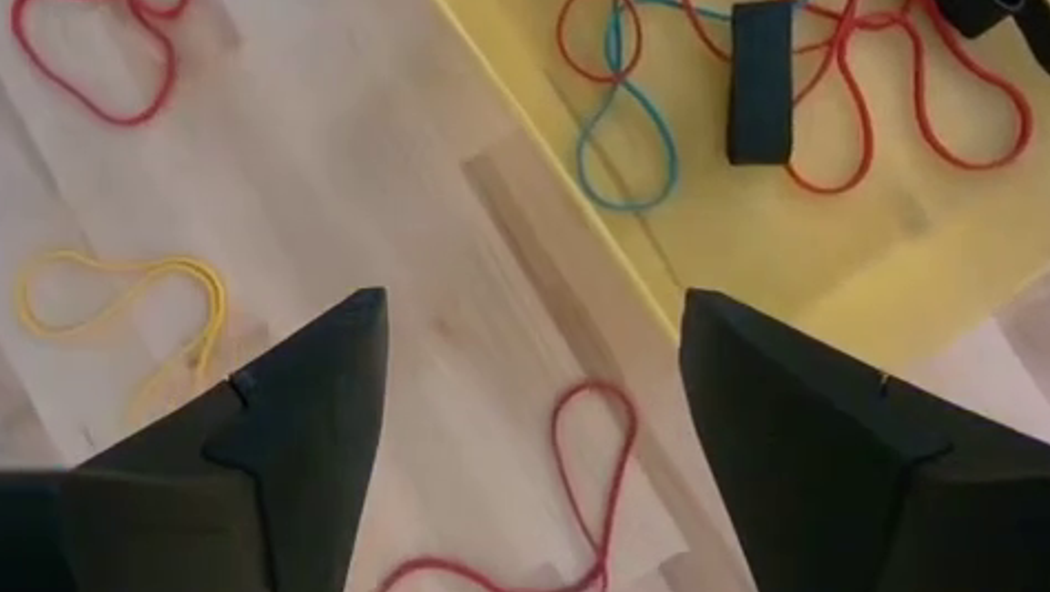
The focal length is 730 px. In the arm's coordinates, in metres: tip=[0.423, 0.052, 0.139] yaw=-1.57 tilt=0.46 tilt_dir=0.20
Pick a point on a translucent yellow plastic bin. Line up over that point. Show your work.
Translucent yellow plastic bin: pixel (889, 262)
Where the gripper would land: (551, 295)
Error right in the image ≈ 0.118 m
Error up in the image ≈ 0.012 m
Image right, in the arm's axes = (cos(yaw), sin(yaw)) = (cos(-1.57), sin(-1.57)) = (0.001, -1.000)
Image up, in the arm's axes = (-sin(yaw), cos(yaw)) = (1.000, 0.001)
Move = error right · image right + error up · image up = 0.118 · (0.001, -1.000) + 0.012 · (1.000, 0.001) = (0.012, -0.118) m
New position = tip + move = (0.423, 0.052) + (0.012, -0.118) = (0.435, -0.066) m
Length of the move = √(0.012² + (-0.118)²) = 0.119 m
Lined up to begin with (within 0.02 m)? 0.119 ≥ 0.02, so no
